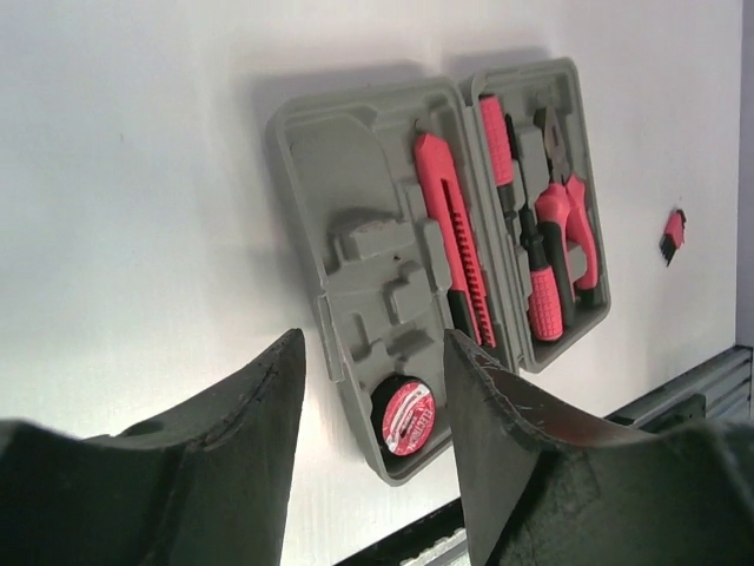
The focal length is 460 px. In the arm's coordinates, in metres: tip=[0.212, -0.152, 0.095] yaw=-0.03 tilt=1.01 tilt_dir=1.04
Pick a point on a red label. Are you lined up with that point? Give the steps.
Red label: at (409, 413)
Where the gripper would land, going straight down: (264, 317)
Gap right in the picture: about 0.077 m
Gap up in the picture: about -0.058 m
Picture right, in the arm's axes = (cos(yaw), sin(yaw)) = (cos(-0.03), sin(-0.03)) = (1.000, -0.030)
Picture up, in the arm's axes = (-sin(yaw), cos(yaw)) = (0.030, 1.000)
Move = gap right * picture right + gap up * picture up = 0.077 * (1.000, -0.030) + (-0.058) * (0.030, 1.000) = (0.075, -0.060) m
Target = tip + move = (0.212, -0.152) + (0.075, -0.060) = (0.287, -0.212) m
Length of the move = sqrt(0.075^2 + (-0.060)^2) = 0.096 m
Lined up (within 0.02 m)? 0.096 >= 0.02, so no
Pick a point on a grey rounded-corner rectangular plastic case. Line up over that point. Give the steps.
Grey rounded-corner rectangular plastic case: at (368, 241)
Where the gripper would land, going straight down: (264, 317)
Gap right in the picture: about 0.047 m
Gap up in the picture: about 0.036 m
Picture right, in the arm's axes = (cos(yaw), sin(yaw)) = (cos(-0.03), sin(-0.03)) = (1.000, -0.030)
Picture up, in the arm's axes = (-sin(yaw), cos(yaw)) = (0.030, 1.000)
Move = gap right * picture right + gap up * picture up = 0.047 * (1.000, -0.030) + 0.036 * (0.030, 1.000) = (0.048, 0.035) m
Target = tip + move = (0.212, -0.152) + (0.048, 0.035) = (0.260, -0.117) m
Length of the move = sqrt(0.048^2 + 0.035^2) = 0.059 m
Lined up to begin with (within 0.02 m)? 0.059 >= 0.02, so no
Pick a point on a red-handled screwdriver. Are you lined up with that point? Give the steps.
Red-handled screwdriver: at (546, 321)
Where the gripper would land, going straight down: (264, 317)
Gap right in the picture: about 0.202 m
Gap up in the picture: about -0.016 m
Picture right, in the arm's axes = (cos(yaw), sin(yaw)) = (cos(-0.03), sin(-0.03)) = (1.000, -0.030)
Picture up, in the arm's axes = (-sin(yaw), cos(yaw)) = (0.030, 1.000)
Move = gap right * picture right + gap up * picture up = 0.202 * (1.000, -0.030) + (-0.016) * (0.030, 1.000) = (0.202, -0.022) m
Target = tip + move = (0.212, -0.152) + (0.202, -0.022) = (0.414, -0.174) m
Length of the move = sqrt(0.202^2 + (-0.022)^2) = 0.203 m
Lined up (within 0.02 m)? 0.203 >= 0.02, so no
